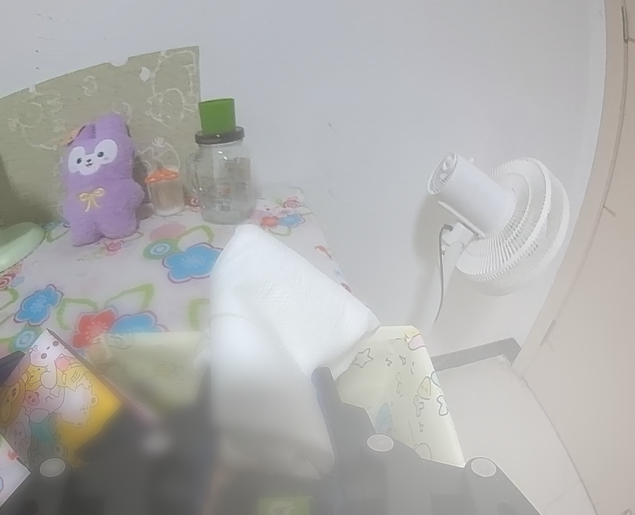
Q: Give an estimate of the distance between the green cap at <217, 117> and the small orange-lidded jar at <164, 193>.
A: About 17.0cm.
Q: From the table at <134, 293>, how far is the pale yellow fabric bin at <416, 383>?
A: About 33.3cm.
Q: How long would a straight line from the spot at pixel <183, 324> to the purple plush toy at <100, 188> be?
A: About 29.2cm.
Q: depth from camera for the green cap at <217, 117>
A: About 44.1cm.
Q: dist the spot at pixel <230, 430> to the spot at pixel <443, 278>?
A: About 65.8cm.
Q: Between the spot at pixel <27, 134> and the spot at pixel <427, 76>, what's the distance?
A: About 79.1cm.
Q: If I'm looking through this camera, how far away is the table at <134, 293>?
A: About 36.6cm.
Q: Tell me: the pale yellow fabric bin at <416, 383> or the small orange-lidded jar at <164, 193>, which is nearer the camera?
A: The pale yellow fabric bin.
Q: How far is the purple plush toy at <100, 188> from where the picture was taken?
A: About 44.9cm.
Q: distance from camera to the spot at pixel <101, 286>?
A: About 37.5cm.
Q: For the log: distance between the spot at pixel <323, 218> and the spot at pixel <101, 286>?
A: About 46.6cm.
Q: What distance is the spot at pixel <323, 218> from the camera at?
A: About 72.6cm.
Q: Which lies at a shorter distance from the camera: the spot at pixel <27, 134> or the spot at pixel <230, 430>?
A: The spot at pixel <230, 430>.
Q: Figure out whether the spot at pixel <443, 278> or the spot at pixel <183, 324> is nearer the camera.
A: The spot at pixel <183, 324>.
